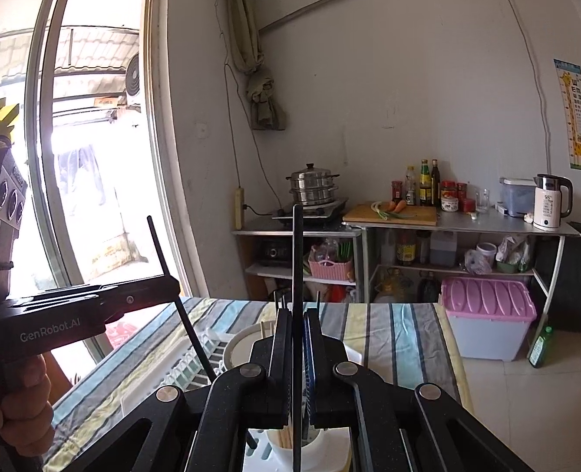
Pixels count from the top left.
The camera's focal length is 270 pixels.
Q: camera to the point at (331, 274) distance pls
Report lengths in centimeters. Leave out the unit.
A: 132.2
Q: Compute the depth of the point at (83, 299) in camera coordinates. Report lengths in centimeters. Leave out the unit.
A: 9.3
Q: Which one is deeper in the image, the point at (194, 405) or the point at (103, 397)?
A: point at (103, 397)
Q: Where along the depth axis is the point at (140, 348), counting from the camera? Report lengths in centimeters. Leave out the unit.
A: 52.4
